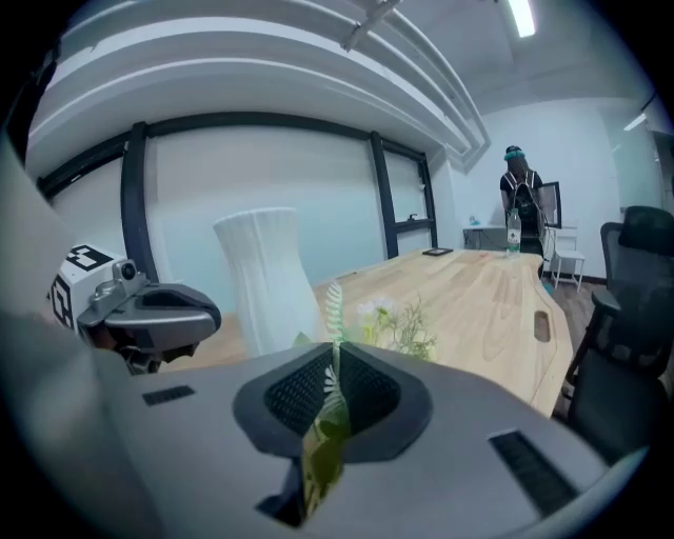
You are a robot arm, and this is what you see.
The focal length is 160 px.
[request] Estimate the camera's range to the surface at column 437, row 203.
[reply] about 164 centimetres
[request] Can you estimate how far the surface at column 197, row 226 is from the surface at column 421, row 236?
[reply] about 204 centimetres
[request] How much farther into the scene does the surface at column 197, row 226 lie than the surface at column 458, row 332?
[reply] about 41 centimetres
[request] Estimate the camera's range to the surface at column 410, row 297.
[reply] about 41 centimetres
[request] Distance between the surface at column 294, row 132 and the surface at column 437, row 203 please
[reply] about 169 centimetres
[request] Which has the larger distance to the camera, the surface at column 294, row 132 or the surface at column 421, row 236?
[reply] the surface at column 421, row 236
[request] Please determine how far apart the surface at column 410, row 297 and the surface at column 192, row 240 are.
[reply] about 100 centimetres
